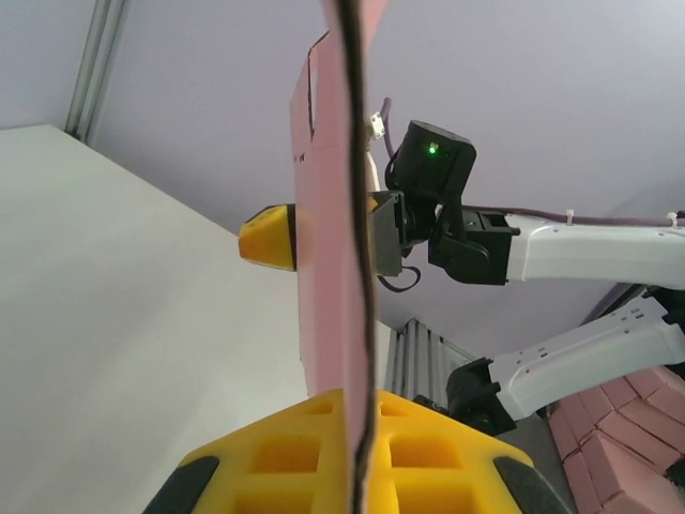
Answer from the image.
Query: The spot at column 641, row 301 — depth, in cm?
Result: 43.3 cm
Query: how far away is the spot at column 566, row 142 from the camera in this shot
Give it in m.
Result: 0.677 m
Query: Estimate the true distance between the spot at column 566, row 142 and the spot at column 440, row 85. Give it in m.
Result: 0.226 m
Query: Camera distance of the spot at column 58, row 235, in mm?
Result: 535 mm
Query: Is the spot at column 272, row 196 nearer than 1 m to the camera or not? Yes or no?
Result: yes
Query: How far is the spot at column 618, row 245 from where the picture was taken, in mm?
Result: 371 mm
